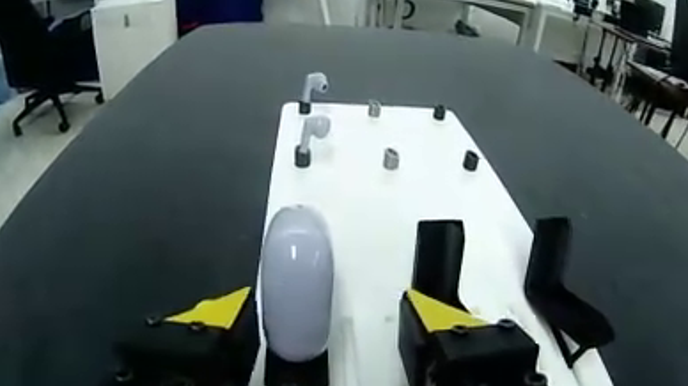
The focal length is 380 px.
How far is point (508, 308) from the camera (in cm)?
15.6
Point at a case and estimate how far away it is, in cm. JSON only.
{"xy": [295, 282], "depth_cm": 10.6}
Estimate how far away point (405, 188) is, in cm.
23.6
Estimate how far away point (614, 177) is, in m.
0.28
